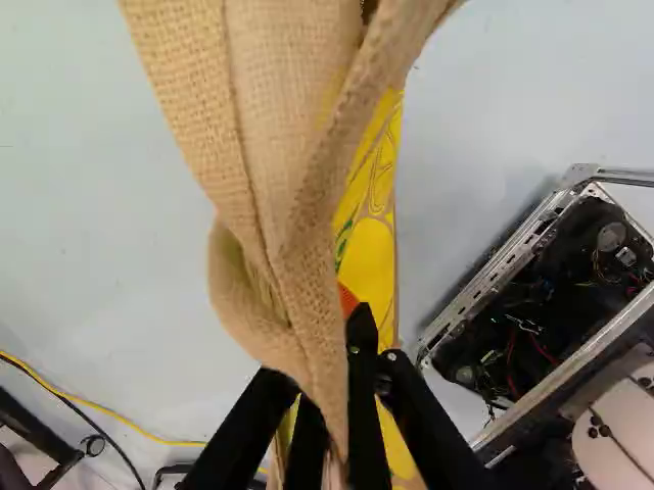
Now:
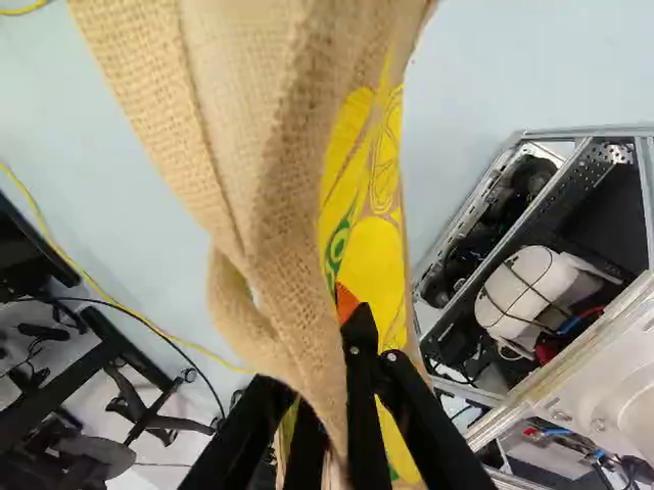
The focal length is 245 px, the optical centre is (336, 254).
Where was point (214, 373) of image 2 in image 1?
[129, 442]
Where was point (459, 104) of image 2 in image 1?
[509, 119]
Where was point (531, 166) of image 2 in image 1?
[601, 214]
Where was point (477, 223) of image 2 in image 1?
[516, 278]
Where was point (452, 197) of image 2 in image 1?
[480, 238]
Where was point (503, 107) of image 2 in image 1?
[560, 132]
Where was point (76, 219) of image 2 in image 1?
out of view
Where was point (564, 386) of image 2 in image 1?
out of view
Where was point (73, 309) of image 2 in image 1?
out of view
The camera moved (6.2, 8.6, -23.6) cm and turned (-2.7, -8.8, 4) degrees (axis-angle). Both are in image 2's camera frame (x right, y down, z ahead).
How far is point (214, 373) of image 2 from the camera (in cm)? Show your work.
Same point in image 1: (129, 442)
Lens distortion: too large to triangulate
Estimated depth ≈ 120.2 cm
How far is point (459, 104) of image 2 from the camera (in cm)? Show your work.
Same point in image 1: (509, 119)
Lens distortion: small
Without the rotation = (509, 119) rotated by (2.7, 8.8, -4) degrees = (567, 68)
Disparity in x = 567 - 459 = 108 px
Pixels from centre = 567 - 336 = 231 px
Depth = (focal length · move right - pixels from centre · move ahead) / disparity = (245 · 6.2 - 231 · (-23.6)) / 108 = (1519 - (-5451.6)) / 108 = 6970.6 / 108 = 64.5 cm
